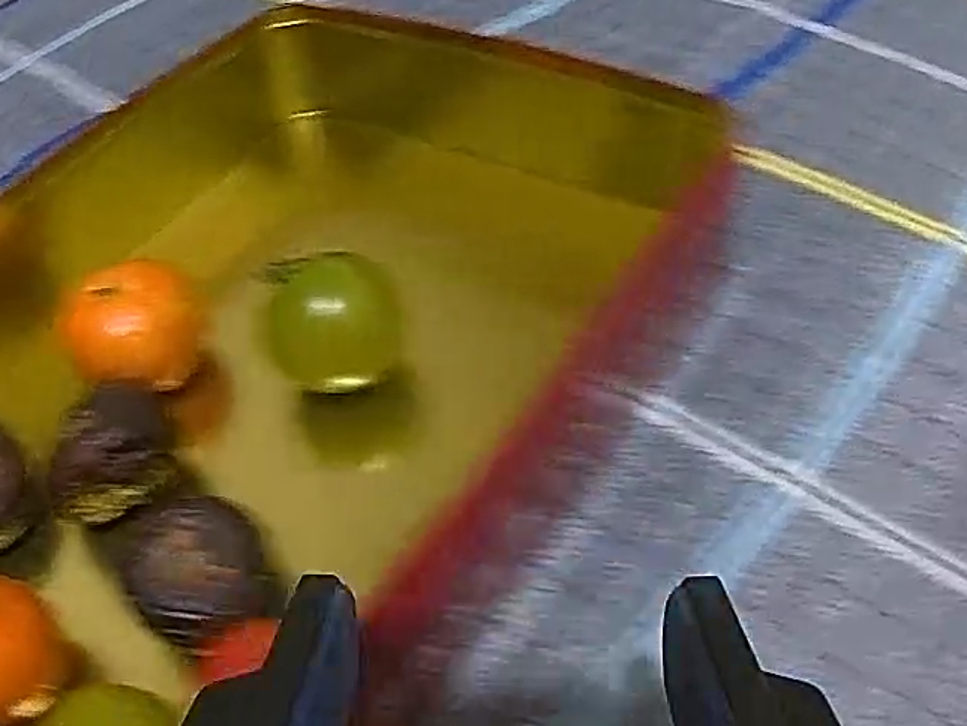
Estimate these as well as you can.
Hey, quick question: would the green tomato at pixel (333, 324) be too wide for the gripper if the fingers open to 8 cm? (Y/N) N.
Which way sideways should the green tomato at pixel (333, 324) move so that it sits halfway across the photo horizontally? Right.
